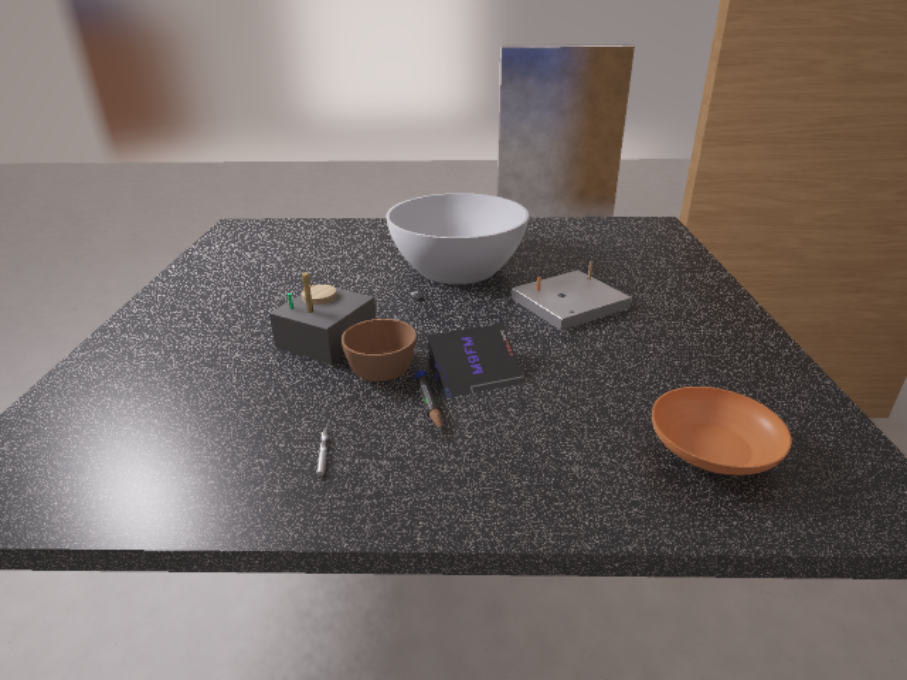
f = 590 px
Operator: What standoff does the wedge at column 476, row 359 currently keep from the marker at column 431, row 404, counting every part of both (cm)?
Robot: 1.3
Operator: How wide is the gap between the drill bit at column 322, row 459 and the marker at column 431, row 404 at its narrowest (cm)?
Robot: 11.9
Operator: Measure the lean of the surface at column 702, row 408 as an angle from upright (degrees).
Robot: 53
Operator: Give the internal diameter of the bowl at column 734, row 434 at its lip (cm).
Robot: 13.8
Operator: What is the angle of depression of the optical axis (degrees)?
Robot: 30
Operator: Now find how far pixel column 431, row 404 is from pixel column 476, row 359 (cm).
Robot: 10.9
